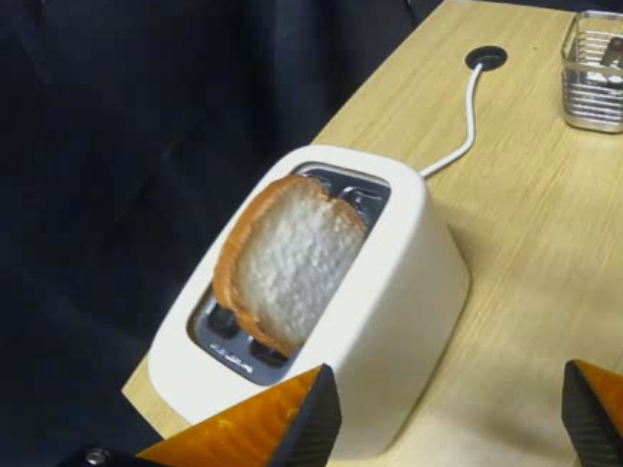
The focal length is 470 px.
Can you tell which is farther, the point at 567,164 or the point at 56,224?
the point at 56,224

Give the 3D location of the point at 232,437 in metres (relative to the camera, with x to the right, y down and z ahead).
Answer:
(-0.024, 0.059, 0.109)

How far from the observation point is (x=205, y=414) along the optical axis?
9.60 inches

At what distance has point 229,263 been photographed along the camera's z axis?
22.9cm

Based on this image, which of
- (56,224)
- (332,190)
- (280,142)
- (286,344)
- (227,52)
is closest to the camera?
(286,344)

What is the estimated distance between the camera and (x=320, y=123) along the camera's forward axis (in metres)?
1.012

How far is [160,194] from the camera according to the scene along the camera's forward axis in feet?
2.725

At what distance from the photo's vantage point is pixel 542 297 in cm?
34.9

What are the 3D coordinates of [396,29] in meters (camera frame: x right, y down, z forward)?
(0.165, -0.509, 0.920)

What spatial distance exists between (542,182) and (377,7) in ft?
2.242

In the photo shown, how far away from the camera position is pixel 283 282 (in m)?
0.241

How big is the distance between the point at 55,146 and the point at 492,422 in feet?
2.380

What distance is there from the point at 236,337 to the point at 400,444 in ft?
0.586

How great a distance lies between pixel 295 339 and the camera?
242 mm

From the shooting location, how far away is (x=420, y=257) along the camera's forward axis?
0.270 m

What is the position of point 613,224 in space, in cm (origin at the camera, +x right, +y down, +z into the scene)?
(26.0, -0.3, 34.8)

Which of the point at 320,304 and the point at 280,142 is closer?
the point at 320,304

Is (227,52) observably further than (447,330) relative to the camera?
Yes

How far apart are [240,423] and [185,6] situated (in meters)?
0.817

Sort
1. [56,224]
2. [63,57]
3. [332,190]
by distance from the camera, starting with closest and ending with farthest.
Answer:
[332,190] → [63,57] → [56,224]

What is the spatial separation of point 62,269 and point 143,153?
10.62 inches

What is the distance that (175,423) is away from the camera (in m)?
0.437

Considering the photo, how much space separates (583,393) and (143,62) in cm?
80.9
